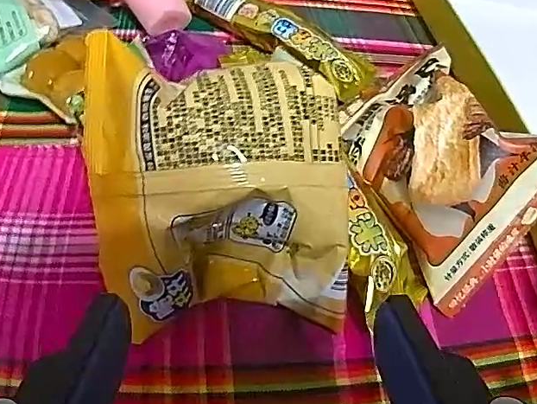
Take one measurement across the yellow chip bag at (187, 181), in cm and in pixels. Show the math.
Real size ≈ 8.0 cm
Endpoints: (91, 188), (344, 170)
Size in pixels = √((344 − 91)² + (188 − 170)²) = 254 px
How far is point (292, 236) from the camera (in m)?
0.162
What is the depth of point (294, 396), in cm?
17.1
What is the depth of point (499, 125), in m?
0.250
